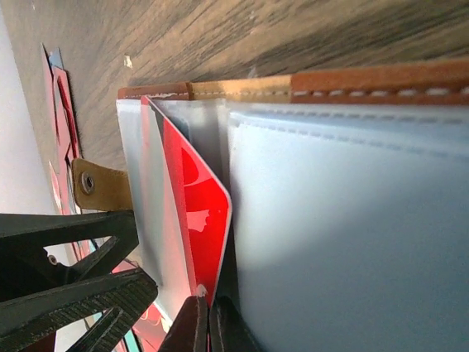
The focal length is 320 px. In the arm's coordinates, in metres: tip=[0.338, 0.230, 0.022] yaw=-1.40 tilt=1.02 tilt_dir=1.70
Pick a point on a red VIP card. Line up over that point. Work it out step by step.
Red VIP card: at (203, 203)
Where the gripper would land: (208, 315)
Offset right in the picture ~ 0.003 m
Offset up in the picture ~ 0.038 m
Picture right, in the arm's axes = (cos(yaw), sin(yaw)) = (cos(-1.40), sin(-1.40)) = (0.170, -0.985)
Picture up, in the arm's axes = (-sin(yaw), cos(yaw)) = (0.985, 0.170)
Move = offset right * picture right + offset up * picture up = 0.003 * (0.170, -0.985) + 0.038 * (0.985, 0.170) = (0.038, 0.004) m
Target = tip + move = (0.338, 0.230) + (0.038, 0.004) = (0.376, 0.234) m
Distance to move = sqrt(0.038**2 + 0.004**2) = 0.038 m
Lined up before moving (within 0.02 m)? 0.038 >= 0.02, so no
